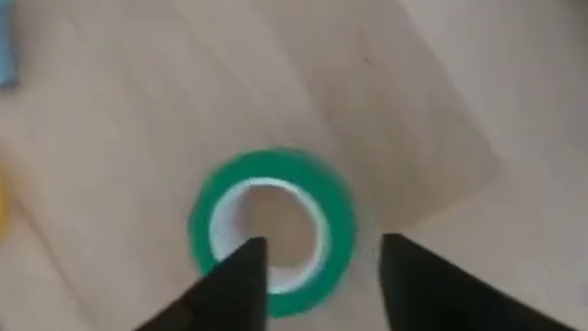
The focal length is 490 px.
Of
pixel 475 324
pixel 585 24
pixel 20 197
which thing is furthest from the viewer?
pixel 20 197

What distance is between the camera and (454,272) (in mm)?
85

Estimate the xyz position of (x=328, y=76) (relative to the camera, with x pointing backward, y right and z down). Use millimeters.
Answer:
(-191, 13, -35)

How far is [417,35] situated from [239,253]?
125 mm

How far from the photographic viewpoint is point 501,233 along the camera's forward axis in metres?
0.183

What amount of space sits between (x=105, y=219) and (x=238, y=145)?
0.072m

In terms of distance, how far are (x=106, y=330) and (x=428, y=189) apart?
157 millimetres

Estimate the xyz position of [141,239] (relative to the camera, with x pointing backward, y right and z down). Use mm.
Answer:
(-213, -68, 33)

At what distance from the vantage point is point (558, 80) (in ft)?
0.575

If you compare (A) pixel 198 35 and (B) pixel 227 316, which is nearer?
(B) pixel 227 316

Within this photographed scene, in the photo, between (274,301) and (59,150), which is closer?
(274,301)

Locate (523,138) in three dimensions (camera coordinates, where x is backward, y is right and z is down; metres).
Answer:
(-0.179, 0.083, -0.010)

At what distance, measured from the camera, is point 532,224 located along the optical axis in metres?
0.180

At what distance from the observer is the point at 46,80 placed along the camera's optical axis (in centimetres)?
21.7

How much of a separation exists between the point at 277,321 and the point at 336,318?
2.5 cm

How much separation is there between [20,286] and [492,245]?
0.698 feet

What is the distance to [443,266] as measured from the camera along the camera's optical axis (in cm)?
8.7

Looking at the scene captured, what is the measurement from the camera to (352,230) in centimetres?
17.2

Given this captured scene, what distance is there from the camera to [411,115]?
7.33 inches

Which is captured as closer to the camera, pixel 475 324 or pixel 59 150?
pixel 475 324

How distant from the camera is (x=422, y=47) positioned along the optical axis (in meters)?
0.184

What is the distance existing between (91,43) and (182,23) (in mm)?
44

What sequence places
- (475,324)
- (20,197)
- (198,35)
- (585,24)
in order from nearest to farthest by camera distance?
(475,324) → (585,24) → (198,35) → (20,197)
